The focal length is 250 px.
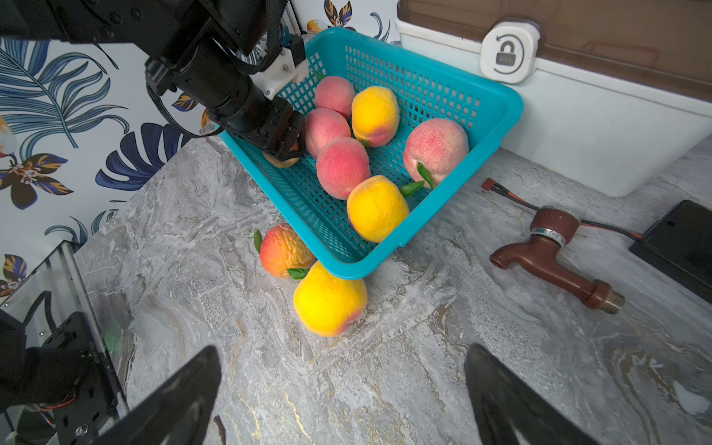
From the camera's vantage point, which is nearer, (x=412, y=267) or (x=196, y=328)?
(x=412, y=267)

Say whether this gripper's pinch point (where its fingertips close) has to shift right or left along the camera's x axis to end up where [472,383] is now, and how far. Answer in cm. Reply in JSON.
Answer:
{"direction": "right", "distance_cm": 4.7}

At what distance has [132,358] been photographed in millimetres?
366

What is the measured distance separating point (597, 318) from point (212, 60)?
0.457m

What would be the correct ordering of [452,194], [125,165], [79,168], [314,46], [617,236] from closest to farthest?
[452,194]
[617,236]
[314,46]
[79,168]
[125,165]

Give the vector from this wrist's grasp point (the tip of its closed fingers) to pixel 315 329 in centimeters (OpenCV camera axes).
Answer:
(-3.2, 5.9, 16.8)

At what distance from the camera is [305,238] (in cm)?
25.1

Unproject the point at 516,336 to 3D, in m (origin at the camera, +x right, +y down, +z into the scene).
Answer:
(0.176, 0.113, 0.255)

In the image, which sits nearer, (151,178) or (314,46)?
(314,46)

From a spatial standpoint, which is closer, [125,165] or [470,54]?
[470,54]

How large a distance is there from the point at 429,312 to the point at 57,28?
1.341 feet

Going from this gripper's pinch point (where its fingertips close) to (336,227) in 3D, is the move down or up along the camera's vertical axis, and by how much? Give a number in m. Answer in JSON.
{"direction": "up", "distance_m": 0.038}

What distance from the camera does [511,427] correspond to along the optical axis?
0.076 m

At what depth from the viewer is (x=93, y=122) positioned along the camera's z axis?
1.619ft

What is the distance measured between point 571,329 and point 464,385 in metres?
0.117

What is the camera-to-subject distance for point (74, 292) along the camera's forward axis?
45.8 cm

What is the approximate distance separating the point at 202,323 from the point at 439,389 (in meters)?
0.321

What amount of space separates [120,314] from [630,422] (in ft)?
2.099

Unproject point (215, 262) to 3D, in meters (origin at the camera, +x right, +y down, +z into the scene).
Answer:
(-0.209, 0.067, 0.403)

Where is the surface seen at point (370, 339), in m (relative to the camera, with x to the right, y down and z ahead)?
(0.030, 0.132, 0.290)

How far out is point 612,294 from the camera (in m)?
0.230

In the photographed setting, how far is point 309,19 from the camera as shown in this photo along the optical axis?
671 millimetres

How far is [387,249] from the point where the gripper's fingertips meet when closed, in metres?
0.136

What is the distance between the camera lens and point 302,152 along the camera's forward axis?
40.3cm

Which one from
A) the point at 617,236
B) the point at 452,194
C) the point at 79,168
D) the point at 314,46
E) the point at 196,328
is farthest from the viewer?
the point at 79,168

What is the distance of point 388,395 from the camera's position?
262mm

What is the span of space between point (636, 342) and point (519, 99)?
0.784ft
